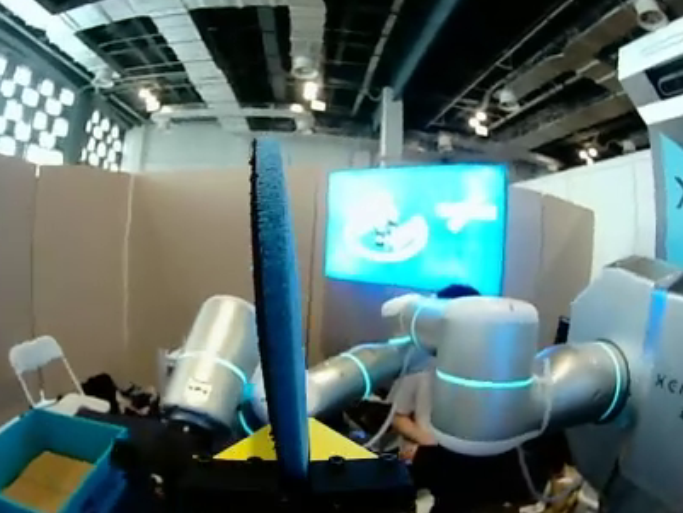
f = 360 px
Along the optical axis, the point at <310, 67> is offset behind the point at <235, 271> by 2.86 meters.
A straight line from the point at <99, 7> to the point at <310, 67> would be 3.39 meters long.
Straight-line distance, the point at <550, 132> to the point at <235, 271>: 6.17 meters.
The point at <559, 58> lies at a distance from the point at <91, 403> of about 6.42 meters.
